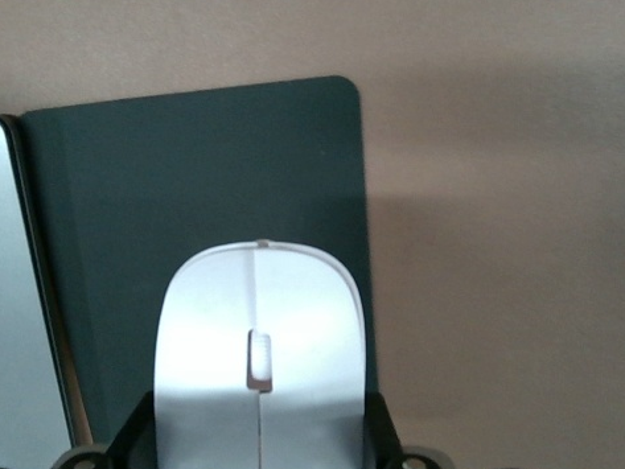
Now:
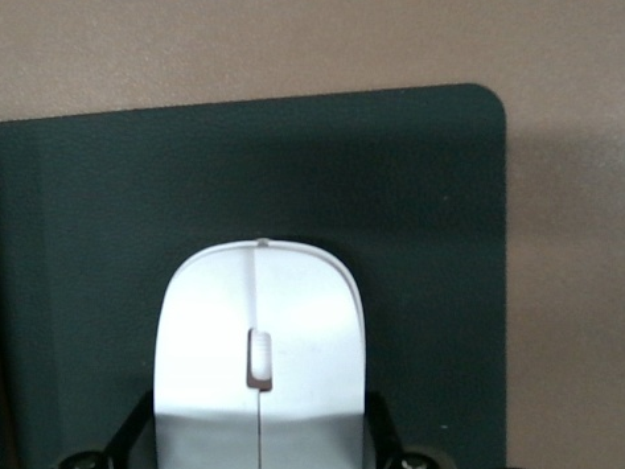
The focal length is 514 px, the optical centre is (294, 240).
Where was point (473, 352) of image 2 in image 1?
[348, 255]
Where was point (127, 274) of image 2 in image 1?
[122, 207]
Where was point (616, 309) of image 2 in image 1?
[443, 226]
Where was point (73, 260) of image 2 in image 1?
[88, 199]
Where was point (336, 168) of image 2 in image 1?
[250, 135]
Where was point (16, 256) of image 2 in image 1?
[52, 197]
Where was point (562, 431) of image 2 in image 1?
[411, 307]
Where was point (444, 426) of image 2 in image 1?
hidden
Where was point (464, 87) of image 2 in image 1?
[331, 78]
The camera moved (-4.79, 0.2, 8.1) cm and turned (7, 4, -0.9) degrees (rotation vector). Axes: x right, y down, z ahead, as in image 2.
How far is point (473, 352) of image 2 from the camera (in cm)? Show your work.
In image 1: (348, 255)
Lens distortion: small
Without the rotation = (348, 255) rotated by (-7, -4, 0.9) degrees = (312, 319)
Disparity in x = 312 − 473 = -161 px
Pixels from centre = 312 − 294 = 18 px
Depth = (focal length × move right − pixels from centre × move ahead) / disparity = (514 × (-4.79) − 18 × 8.1) / (-161) = (-2462.06 − 145.8) / (-161) = -2607.86 / (-161) = 16.2 cm
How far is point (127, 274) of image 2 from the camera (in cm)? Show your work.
In image 1: (122, 207)
Lens distortion: small
Without the rotation = (122, 207) rotated by (-7, -4, 0.9) degrees = (81, 267)
Disparity in x = 81 − 127 = -46 px
Pixels from centre = 81 − 294 = -213 px
Depth = (focal length × move right − pixels from centre × move ahead) / disparity = (514 × (-4.79) − (-213) × 8.1) / (-46) = (-2462.06 − (-1725.3)) / (-46) = -736.76 / (-46) = 16.0 cm
